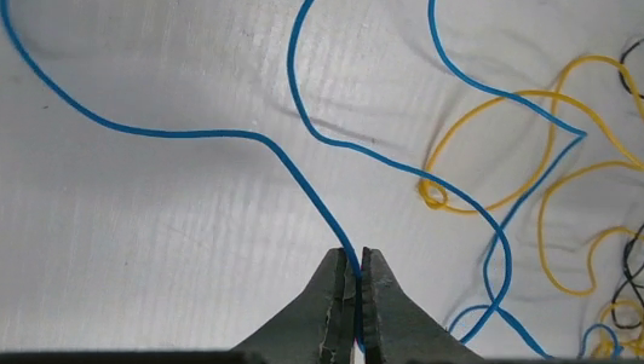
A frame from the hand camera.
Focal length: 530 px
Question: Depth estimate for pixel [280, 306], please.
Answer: 199 mm

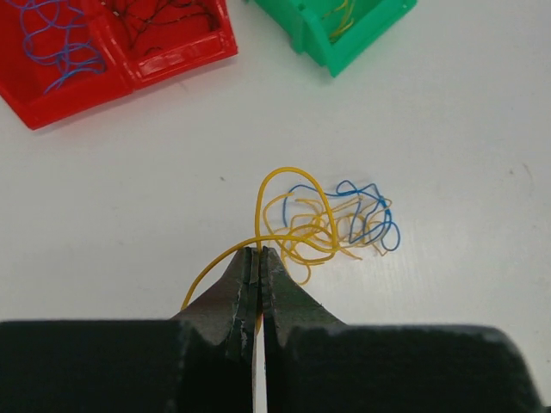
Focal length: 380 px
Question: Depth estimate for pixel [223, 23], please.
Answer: 370 mm

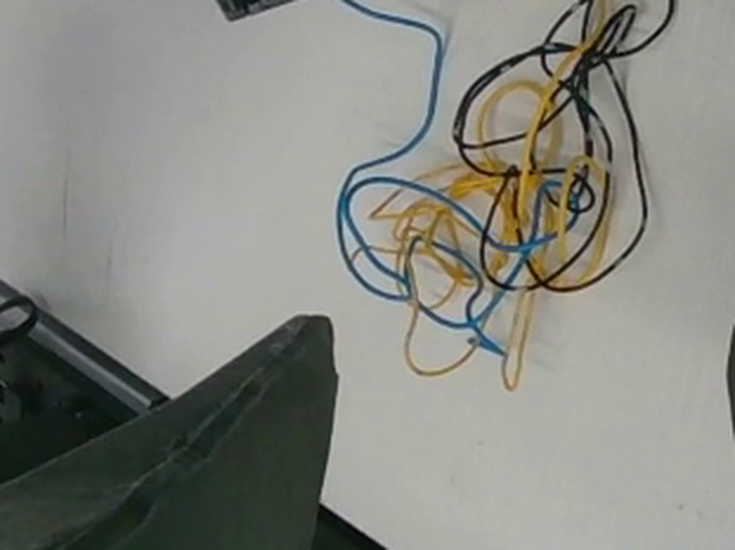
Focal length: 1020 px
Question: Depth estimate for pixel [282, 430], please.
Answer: 122 mm

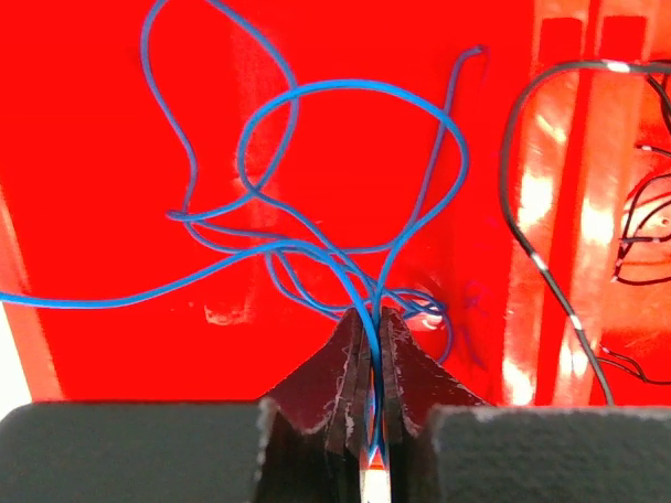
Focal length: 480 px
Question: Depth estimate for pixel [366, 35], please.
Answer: 152 mm

